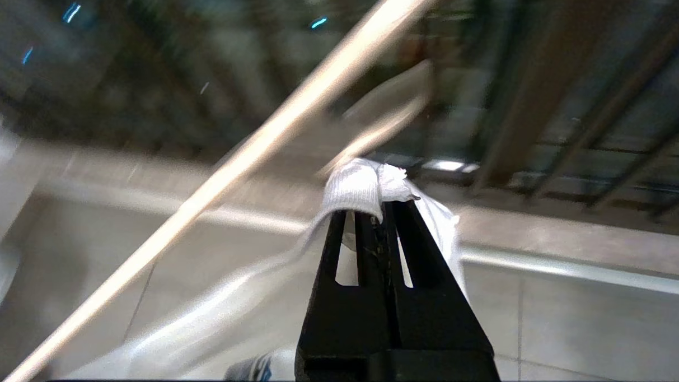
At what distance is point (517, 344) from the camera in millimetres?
1004

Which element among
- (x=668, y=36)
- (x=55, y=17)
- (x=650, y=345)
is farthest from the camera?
(x=650, y=345)

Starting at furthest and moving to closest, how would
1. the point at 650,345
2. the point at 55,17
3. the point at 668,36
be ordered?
the point at 650,345, the point at 55,17, the point at 668,36

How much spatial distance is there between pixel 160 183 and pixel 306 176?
1.614 ft

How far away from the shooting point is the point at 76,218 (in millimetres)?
1378

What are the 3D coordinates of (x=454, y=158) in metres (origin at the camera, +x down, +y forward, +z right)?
(-0.076, 0.850, 0.273)

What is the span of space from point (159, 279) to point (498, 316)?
110.1 centimetres

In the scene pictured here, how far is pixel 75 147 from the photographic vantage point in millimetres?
1267

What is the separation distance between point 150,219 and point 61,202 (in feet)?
1.372

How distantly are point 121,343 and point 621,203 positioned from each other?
57.76 inches

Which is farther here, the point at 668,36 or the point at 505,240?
the point at 505,240

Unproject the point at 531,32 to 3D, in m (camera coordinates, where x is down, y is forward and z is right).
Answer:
(-0.207, 0.463, 0.251)

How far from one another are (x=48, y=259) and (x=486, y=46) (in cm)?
159.6

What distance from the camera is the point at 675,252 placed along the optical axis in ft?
2.605

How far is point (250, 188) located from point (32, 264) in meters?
0.972

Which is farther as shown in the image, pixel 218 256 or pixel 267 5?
pixel 218 256

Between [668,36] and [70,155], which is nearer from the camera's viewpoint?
[668,36]

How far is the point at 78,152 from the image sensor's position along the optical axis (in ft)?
4.133

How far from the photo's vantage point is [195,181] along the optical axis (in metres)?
1.108

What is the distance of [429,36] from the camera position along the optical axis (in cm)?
53.0

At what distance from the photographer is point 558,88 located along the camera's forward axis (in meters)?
0.539

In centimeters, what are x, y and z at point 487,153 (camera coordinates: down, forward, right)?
(-7.5, 71.9, 29.9)

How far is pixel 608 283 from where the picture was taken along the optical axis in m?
0.996
